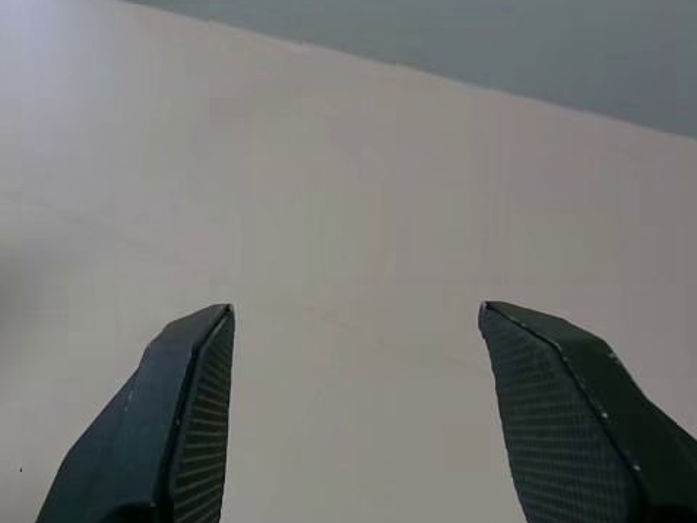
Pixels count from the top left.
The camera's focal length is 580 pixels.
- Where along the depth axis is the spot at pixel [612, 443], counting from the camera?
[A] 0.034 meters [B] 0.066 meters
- B
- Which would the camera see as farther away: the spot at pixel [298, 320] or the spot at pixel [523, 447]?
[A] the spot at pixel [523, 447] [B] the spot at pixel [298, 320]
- B
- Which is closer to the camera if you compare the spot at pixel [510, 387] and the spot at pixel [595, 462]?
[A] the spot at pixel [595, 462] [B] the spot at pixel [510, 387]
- A
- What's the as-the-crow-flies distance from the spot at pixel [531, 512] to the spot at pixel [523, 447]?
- 0.009 meters.
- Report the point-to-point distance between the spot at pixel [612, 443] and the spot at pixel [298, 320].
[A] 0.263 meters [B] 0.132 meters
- A
